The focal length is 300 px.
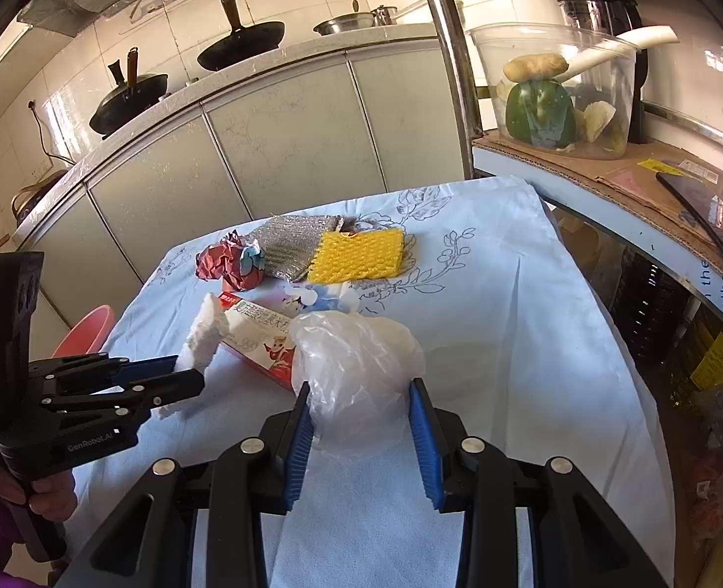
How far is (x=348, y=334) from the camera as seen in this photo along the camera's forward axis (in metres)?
0.12

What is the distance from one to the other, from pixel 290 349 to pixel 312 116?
72.3 cm

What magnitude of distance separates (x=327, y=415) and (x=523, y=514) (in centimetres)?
10.4

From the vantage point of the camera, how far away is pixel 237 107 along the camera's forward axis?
61.2 centimetres

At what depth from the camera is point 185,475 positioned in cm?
6.1

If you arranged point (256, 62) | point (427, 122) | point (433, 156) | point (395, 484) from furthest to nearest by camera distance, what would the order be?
point (433, 156), point (427, 122), point (256, 62), point (395, 484)

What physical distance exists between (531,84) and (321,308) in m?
0.33

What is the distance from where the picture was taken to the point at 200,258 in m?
0.27

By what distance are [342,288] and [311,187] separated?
25.13 inches

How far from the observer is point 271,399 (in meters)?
0.18

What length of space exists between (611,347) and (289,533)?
0.620 ft

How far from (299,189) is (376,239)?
610 mm

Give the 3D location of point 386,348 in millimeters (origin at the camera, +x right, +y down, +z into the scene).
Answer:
(9, 21, 114)

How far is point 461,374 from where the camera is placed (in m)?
0.16

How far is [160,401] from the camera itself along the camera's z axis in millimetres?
141

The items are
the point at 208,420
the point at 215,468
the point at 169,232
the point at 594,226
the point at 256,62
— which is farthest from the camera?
the point at 169,232

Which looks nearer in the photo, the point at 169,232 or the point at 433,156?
the point at 169,232

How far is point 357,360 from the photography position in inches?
4.26

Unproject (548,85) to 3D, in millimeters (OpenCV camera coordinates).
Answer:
(204, -233, 228)

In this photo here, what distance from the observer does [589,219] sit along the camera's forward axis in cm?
24.1

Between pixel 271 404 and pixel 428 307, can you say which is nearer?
pixel 271 404

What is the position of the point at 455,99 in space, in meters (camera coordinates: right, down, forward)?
(0.132, -0.279, 0.354)

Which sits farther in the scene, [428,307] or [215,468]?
[428,307]
